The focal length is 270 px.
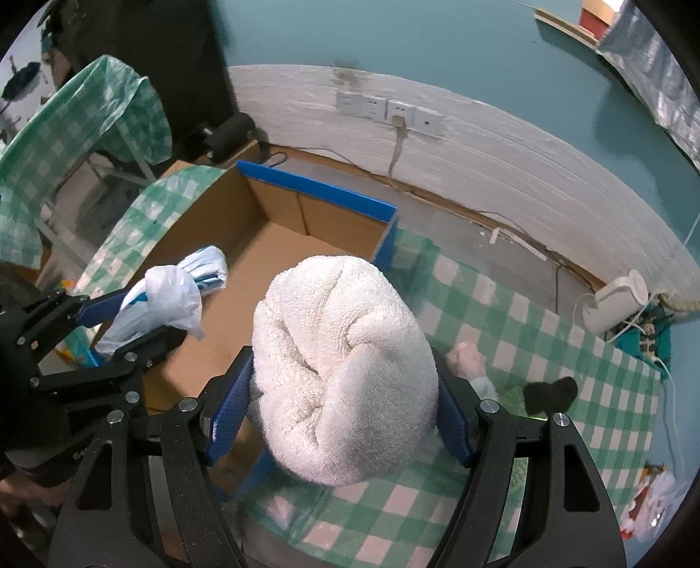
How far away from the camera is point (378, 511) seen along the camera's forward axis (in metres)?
0.210

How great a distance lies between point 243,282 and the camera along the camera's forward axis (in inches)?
13.99

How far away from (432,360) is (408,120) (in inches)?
31.67

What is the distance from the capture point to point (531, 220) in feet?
2.330

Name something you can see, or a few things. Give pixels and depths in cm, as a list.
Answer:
- box (315, 188): 28.6 cm
- rolled white towel (346, 363): 8.2 cm
- green-and-white checkered tablecloth (525, 332): 29.4 cm

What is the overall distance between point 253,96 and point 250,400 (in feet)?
3.741

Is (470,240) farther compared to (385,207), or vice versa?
(470,240)

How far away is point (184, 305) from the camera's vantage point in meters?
0.141

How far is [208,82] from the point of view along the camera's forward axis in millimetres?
733

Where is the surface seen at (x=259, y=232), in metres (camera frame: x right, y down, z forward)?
(-0.119, -0.076, 0.393)

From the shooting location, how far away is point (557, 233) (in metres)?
0.675

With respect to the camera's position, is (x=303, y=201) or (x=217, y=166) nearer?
(x=303, y=201)

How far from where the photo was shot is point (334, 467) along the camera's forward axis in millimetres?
68

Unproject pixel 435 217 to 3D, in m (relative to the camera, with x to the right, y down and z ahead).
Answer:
(0.332, -0.223, 0.864)

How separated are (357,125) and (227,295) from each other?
2.398 ft

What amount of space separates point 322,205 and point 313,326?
0.238 metres

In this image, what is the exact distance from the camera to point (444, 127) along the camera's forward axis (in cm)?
64.4

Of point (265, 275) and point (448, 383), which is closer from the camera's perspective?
point (448, 383)
